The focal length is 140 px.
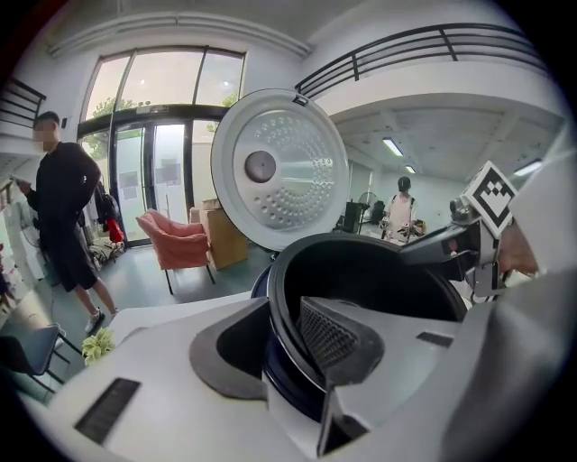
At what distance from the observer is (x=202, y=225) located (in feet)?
5.55

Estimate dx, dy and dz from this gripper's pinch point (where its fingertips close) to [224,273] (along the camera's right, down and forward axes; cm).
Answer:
(-77.9, 50.0, 153.5)

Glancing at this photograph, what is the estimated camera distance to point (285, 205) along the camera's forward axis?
217 mm

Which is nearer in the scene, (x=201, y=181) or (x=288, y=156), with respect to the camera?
(x=288, y=156)

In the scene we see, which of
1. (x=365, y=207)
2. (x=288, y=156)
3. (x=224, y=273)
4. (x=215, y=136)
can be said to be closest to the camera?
(x=215, y=136)

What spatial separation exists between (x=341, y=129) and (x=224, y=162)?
384.6 centimetres

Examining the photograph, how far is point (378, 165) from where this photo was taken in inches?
203.52

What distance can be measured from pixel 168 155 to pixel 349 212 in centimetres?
496.1

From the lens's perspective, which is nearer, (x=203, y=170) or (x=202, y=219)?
(x=202, y=219)

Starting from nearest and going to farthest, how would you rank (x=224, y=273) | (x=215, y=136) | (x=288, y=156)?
(x=215, y=136) → (x=288, y=156) → (x=224, y=273)

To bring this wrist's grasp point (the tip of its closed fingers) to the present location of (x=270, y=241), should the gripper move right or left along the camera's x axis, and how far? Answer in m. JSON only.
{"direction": "left", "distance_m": 0.028}

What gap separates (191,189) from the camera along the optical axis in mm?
2334

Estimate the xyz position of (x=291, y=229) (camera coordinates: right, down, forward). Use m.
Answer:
(0.012, -0.003, 0.232)

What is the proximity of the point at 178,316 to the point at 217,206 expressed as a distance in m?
1.42

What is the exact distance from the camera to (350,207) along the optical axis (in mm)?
4160

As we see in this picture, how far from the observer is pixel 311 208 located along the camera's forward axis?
24.9 centimetres

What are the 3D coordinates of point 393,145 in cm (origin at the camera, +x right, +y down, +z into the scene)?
(243.1, -191.0, 224.7)

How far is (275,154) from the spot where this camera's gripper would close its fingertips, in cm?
18.9

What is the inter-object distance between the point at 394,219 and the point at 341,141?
84.12 inches

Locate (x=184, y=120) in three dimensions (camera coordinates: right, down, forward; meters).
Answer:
(-1.925, -2.140, 1.820)

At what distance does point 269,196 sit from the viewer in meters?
0.20

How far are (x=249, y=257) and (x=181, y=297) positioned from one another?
111.8cm

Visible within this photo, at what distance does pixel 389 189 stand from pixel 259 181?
7040mm

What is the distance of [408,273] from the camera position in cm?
14.6

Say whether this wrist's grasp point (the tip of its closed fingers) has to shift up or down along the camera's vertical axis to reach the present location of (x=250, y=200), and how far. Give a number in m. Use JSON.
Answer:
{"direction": "up", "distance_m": 0.096}

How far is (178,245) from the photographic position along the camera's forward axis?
112.3 cm

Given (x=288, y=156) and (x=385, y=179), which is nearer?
(x=288, y=156)
